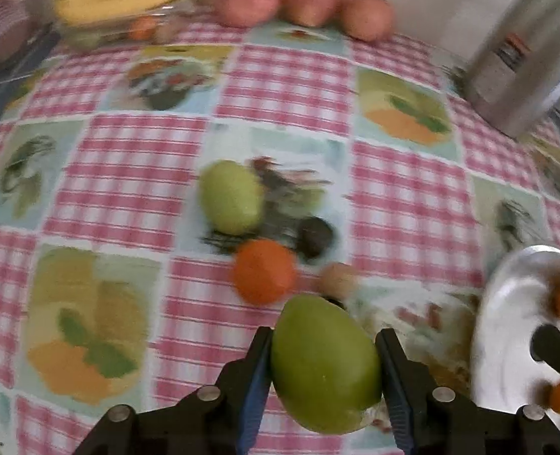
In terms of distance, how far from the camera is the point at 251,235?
0.210 meters

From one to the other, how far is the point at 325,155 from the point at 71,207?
21.0 centimetres

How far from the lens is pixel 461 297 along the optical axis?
20.5 cm

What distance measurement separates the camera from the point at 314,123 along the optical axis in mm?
257

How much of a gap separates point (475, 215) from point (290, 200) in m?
0.167

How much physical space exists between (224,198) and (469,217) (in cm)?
20.6

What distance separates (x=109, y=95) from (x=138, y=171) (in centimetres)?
10.9

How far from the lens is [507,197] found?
10.00 inches

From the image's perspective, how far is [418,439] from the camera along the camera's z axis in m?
0.053

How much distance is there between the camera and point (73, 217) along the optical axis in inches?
7.95

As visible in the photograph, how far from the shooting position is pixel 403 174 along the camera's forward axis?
0.246 m

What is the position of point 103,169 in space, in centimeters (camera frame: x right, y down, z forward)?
(-14.6, -5.0, 22.1)

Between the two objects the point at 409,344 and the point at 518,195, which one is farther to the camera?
the point at 518,195

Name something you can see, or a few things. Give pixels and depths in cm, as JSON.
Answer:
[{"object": "green mango", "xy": [324, 365], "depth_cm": 8.3}]

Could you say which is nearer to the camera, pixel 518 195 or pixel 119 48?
pixel 518 195

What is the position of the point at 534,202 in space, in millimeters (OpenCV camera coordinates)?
(280, -35, 258)

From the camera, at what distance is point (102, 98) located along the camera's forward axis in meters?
0.251

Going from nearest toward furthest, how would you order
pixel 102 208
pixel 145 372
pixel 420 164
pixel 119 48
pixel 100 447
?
pixel 100 447
pixel 145 372
pixel 102 208
pixel 420 164
pixel 119 48
